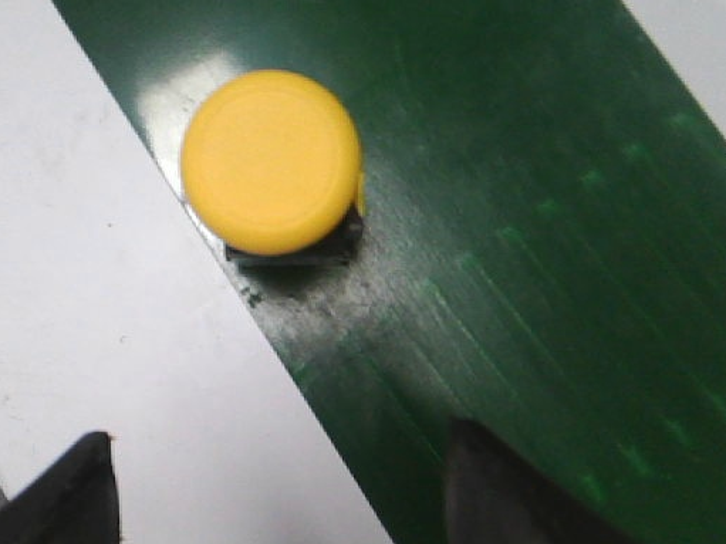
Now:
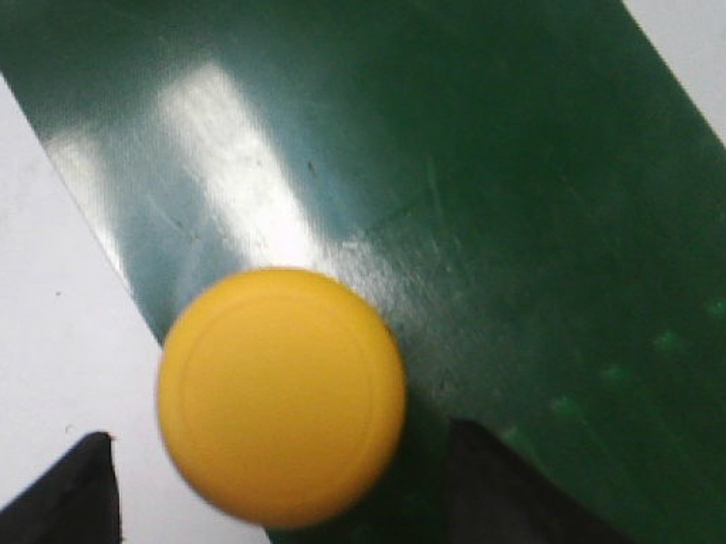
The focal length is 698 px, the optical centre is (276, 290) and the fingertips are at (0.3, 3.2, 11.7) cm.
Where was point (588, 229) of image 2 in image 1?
[526, 90]
